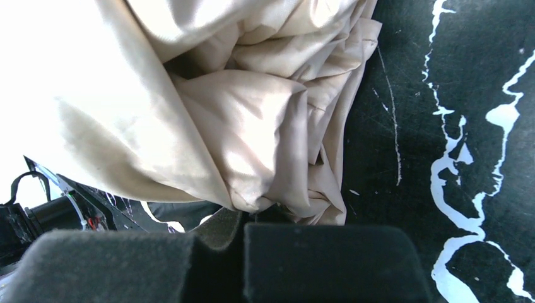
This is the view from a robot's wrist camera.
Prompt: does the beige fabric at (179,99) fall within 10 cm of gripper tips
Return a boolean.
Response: True

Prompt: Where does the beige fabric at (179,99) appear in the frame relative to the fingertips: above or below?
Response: Above

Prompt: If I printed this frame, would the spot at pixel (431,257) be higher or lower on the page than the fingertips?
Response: Lower

